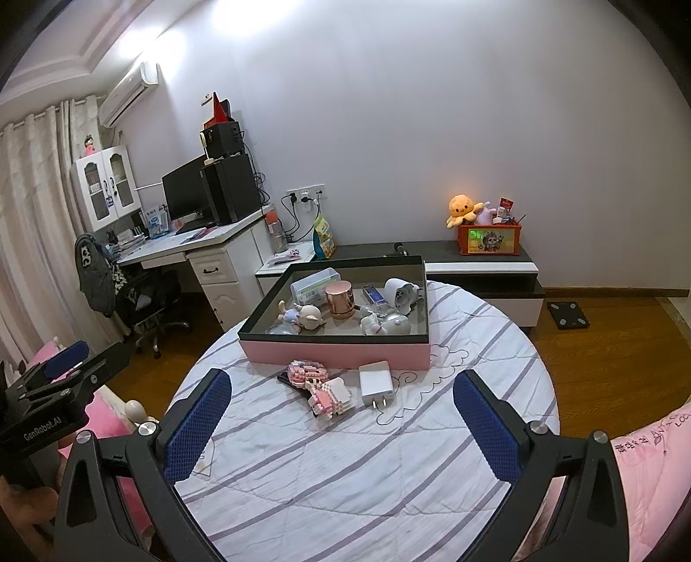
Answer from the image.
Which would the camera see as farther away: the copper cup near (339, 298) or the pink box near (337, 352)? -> the copper cup
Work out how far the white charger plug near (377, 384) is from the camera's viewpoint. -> 0.31 m
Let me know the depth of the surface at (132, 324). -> 1.56 m
